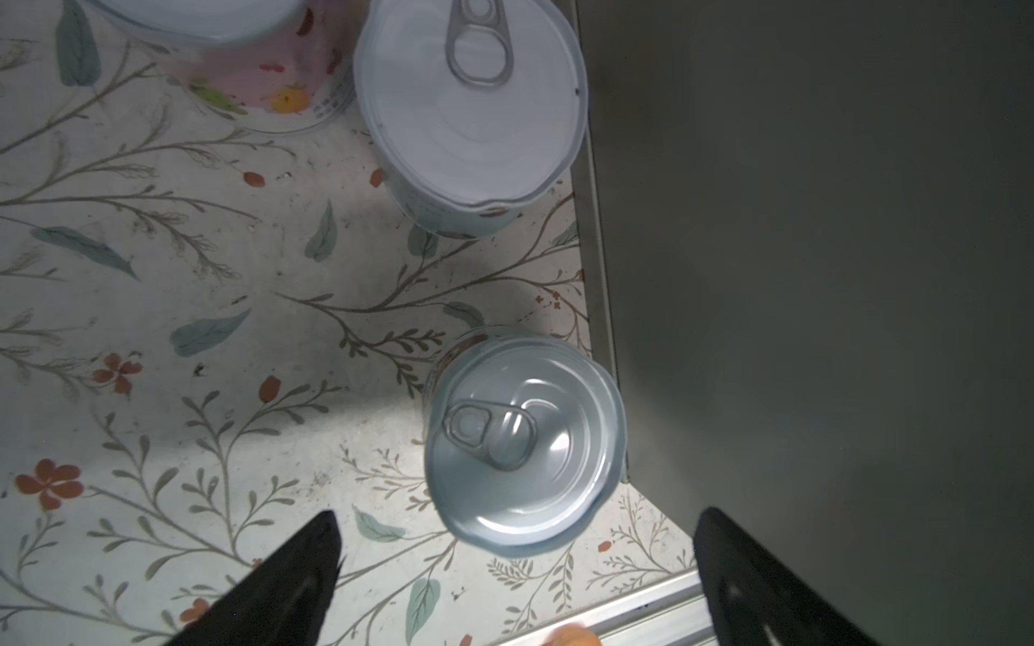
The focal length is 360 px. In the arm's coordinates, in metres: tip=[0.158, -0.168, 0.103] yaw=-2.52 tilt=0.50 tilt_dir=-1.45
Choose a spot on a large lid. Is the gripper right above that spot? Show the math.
Large lid: pixel (206, 23)
Going straight down, the gripper lands at: (491, 480)
Error right in the picture ≈ -0.078 m
Error up in the picture ≈ 0.128 m
Picture right, in the arm's axes = (cos(yaw), sin(yaw)) = (cos(-2.52), sin(-2.52)) = (-0.813, -0.582)
Picture up, in the arm's axes = (-sin(yaw), cos(yaw)) = (0.582, -0.813)
Move = error right * picture right + error up * picture up = -0.078 * (-0.813, -0.582) + 0.128 * (0.582, -0.813) = (0.138, -0.059) m
New position = tip + move = (0.158, -0.168) + (0.138, -0.059) = (0.296, -0.227) m
Distance to move = sqrt(0.138^2 + (-0.059)^2) = 0.150 m
Lined up (within 0.02 m)? 0.150 >= 0.02, so no
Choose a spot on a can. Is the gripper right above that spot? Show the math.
Can: pixel (472, 92)
Going straight down, the gripper lands at: (491, 480)
Error right in the picture ≈ -0.006 m
Error up in the picture ≈ 0.120 m
Picture right, in the arm's axes = (cos(yaw), sin(yaw)) = (cos(-2.52), sin(-2.52)) = (-0.813, -0.582)
Picture up, in the arm's axes = (-sin(yaw), cos(yaw)) = (0.582, -0.813)
Move = error right * picture right + error up * picture up = -0.006 * (-0.813, -0.582) + 0.120 * (0.582, -0.813) = (0.075, -0.094) m
New position = tip + move = (0.158, -0.168) + (0.075, -0.094) = (0.233, -0.262) m
Distance to move = sqrt(0.075^2 + (-0.094)^2) = 0.120 m
Lined up (within 0.02 m)? 0.120 >= 0.02, so no
